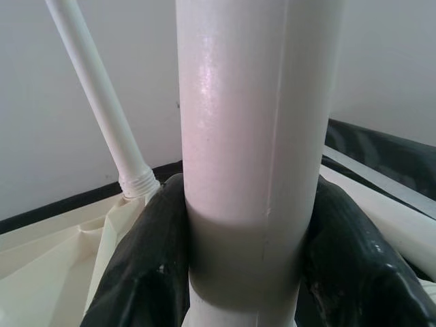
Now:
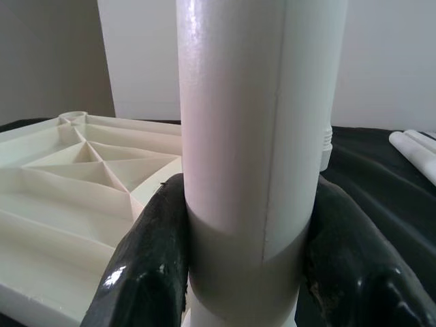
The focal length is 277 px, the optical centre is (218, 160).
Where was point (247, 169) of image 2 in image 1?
moved
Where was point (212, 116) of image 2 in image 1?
moved
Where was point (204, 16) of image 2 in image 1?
moved
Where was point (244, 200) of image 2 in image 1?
moved
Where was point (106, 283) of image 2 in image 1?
on the gripper
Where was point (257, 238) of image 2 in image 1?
moved
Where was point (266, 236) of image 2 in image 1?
moved
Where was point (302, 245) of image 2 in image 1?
on the gripper
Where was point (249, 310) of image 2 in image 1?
moved
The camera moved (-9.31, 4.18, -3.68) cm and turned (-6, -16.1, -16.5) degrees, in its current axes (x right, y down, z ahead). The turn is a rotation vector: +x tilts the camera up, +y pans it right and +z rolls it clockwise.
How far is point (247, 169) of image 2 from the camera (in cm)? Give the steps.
In image 1: it moved, so can't triangulate
Estimated depth ≈ 5.8 cm
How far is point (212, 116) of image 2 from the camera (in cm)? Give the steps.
In image 1: it moved, so can't triangulate
Estimated depth ≈ 5.8 cm
